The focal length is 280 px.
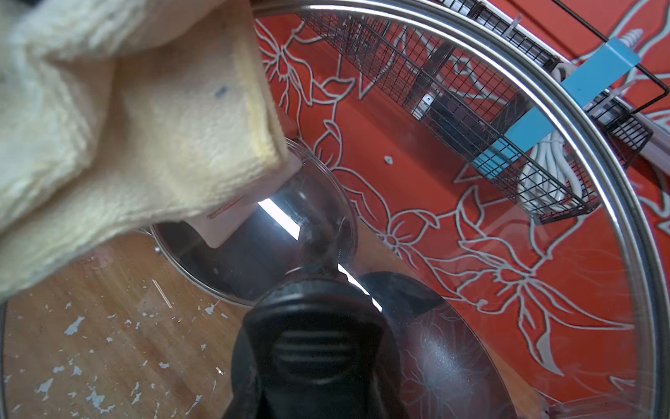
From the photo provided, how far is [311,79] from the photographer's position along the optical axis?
60.3 centimetres

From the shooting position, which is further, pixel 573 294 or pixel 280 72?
pixel 280 72

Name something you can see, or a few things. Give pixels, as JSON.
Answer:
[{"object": "pale yellow cloth", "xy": [77, 141]}]

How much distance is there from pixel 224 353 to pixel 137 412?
0.099m

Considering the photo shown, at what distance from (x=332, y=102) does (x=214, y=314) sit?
1.472 ft

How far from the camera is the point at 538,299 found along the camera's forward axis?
1.832 feet

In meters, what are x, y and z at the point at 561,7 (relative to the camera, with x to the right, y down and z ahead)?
(0.286, -0.238, 0.375)

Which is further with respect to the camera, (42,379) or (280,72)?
(280,72)

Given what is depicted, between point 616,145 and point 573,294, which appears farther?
point 573,294

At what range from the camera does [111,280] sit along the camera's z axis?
1.056 ft

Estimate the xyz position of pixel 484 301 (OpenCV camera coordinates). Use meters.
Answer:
(0.315, 0.183, 0.614)

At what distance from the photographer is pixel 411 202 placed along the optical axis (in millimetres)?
610

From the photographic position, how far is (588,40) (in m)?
0.380

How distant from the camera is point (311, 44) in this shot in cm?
57.2

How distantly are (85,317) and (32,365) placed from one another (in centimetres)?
5.3

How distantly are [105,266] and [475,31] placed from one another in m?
0.428

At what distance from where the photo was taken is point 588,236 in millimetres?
488

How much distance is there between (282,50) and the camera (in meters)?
0.605
